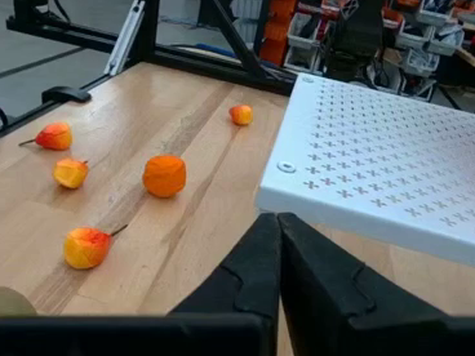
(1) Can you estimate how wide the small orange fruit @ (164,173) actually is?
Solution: 3.9cm
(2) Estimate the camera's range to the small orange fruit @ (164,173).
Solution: 39.1cm
